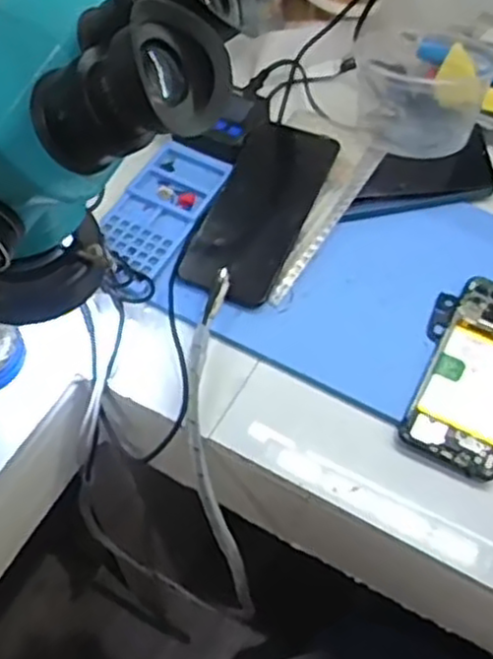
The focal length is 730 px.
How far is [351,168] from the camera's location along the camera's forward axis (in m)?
0.625

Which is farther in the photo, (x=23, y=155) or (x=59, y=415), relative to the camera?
(x=59, y=415)

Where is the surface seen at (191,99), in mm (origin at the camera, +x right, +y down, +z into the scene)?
(-22, -91, 294)

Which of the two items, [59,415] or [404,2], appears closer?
[59,415]

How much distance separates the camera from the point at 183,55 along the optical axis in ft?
0.951

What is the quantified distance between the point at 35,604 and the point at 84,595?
77mm

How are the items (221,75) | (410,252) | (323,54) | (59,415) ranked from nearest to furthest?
(221,75), (59,415), (410,252), (323,54)

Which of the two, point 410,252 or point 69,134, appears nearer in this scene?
point 69,134

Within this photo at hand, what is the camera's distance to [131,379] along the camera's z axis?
53.2 cm

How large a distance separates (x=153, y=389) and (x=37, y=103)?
26.6cm

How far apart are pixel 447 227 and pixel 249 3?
0.322 metres

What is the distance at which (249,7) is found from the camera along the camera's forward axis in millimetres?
329

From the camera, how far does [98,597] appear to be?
3.803 feet

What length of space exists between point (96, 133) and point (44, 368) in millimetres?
279

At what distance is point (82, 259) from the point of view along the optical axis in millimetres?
438

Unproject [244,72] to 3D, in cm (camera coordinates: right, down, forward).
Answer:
(-0.2, -25.3, 73.6)

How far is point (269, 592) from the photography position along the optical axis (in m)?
1.142

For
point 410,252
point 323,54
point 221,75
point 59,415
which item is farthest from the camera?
point 323,54

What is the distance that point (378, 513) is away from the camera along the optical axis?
833 millimetres

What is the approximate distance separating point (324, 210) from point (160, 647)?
84.1 centimetres

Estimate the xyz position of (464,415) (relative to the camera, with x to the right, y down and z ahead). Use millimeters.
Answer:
(152, 60, 511)

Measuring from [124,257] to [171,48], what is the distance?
1.018 ft

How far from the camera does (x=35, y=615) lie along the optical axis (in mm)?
1139
